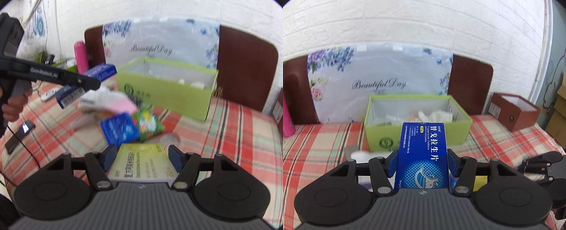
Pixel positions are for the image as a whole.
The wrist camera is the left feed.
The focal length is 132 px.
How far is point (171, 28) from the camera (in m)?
0.36
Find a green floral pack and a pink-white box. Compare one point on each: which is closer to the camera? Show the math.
Green floral pack: at (150, 124), depth ≈ 27.8 cm
Pink-white box: at (113, 104), depth ≈ 30.7 cm
Comparison: 27.8 < 30.7
Closer: green floral pack
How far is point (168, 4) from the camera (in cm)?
32.8
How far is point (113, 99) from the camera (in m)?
0.32
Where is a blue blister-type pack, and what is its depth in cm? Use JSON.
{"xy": [120, 129], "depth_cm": 22.7}
